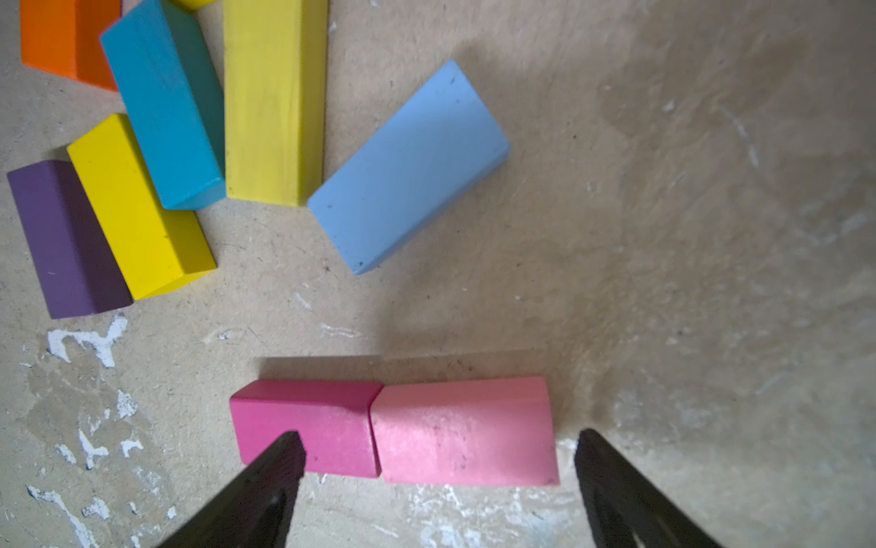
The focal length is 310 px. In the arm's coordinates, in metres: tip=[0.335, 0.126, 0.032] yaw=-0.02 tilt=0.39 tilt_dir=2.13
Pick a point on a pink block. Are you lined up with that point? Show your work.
Pink block: pixel (466, 430)
Where the gripper would land: (442, 433)
Offset right in the image ≈ 0.009 m
Offset up in the image ≈ 0.002 m
Image right, in the arm's axes = (cos(yaw), sin(yaw)) = (cos(-0.02), sin(-0.02)) = (1.000, -0.020)
Image up, in the arm's axes = (-sin(yaw), cos(yaw)) = (0.020, 1.000)
Move = offset right * image right + offset up * image up = 0.009 * (1.000, -0.020) + 0.002 * (0.020, 1.000) = (0.009, 0.002) m
Goal = tip + move = (0.335, 0.126) + (0.009, 0.002) = (0.344, 0.128) m
Length of the move = sqrt(0.009^2 + 0.002^2) = 0.009 m
Lined up (within 0.02 m)? 0.009 < 0.02, so yes
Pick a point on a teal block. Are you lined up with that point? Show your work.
Teal block: pixel (164, 104)
Where the gripper would land: (442, 433)
Offset right in the image ≈ -0.098 m
Offset up in the image ≈ 0.102 m
Image right, in the arm's axes = (cos(yaw), sin(yaw)) = (cos(-0.02), sin(-0.02)) = (1.000, -0.020)
Image up, in the arm's axes = (-sin(yaw), cos(yaw)) = (0.020, 1.000)
Move = offset right * image right + offset up * image up = -0.098 * (1.000, -0.020) + 0.102 * (0.020, 1.000) = (-0.096, 0.104) m
Goal = tip + move = (0.335, 0.126) + (-0.096, 0.104) = (0.239, 0.230) m
Length of the move = sqrt((-0.096)^2 + 0.104^2) = 0.142 m
Lined up (within 0.02 m)? 0.142 >= 0.02, so no
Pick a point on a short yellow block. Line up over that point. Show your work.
Short yellow block: pixel (137, 208)
Where the gripper would land: (442, 433)
Offset right in the image ≈ -0.117 m
Offset up in the image ≈ 0.069 m
Image right, in the arm's axes = (cos(yaw), sin(yaw)) = (cos(-0.02), sin(-0.02)) = (1.000, -0.020)
Image up, in the arm's axes = (-sin(yaw), cos(yaw)) = (0.020, 1.000)
Move = offset right * image right + offset up * image up = -0.117 * (1.000, -0.020) + 0.069 * (0.020, 1.000) = (-0.116, 0.071) m
Goal = tip + move = (0.335, 0.126) + (-0.116, 0.071) = (0.219, 0.197) m
Length of the move = sqrt((-0.116)^2 + 0.071^2) = 0.136 m
Lined up already (within 0.02 m)? 0.136 >= 0.02, so no
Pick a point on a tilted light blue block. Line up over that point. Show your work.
Tilted light blue block: pixel (407, 165)
Where the gripper would land: (442, 433)
Offset right in the image ≈ -0.011 m
Offset up in the image ≈ 0.080 m
Image right, in the arm's axes = (cos(yaw), sin(yaw)) = (cos(-0.02), sin(-0.02)) = (1.000, -0.020)
Image up, in the arm's axes = (-sin(yaw), cos(yaw)) = (0.020, 1.000)
Move = offset right * image right + offset up * image up = -0.011 * (1.000, -0.020) + 0.080 * (0.020, 1.000) = (-0.009, 0.080) m
Goal = tip + move = (0.335, 0.126) + (-0.009, 0.080) = (0.326, 0.206) m
Length of the move = sqrt((-0.009)^2 + 0.080^2) = 0.081 m
Lined up already (within 0.02 m)? 0.081 >= 0.02, so no
